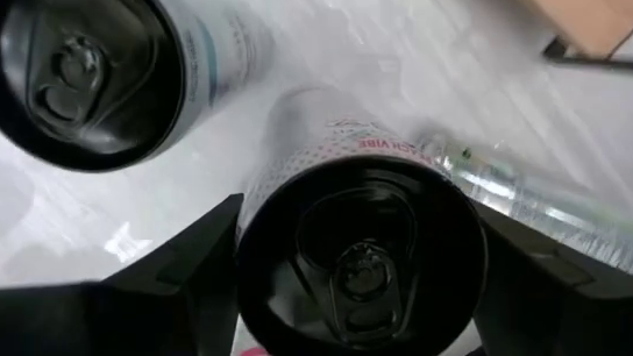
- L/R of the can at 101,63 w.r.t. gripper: Left
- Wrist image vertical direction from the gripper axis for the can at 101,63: Up
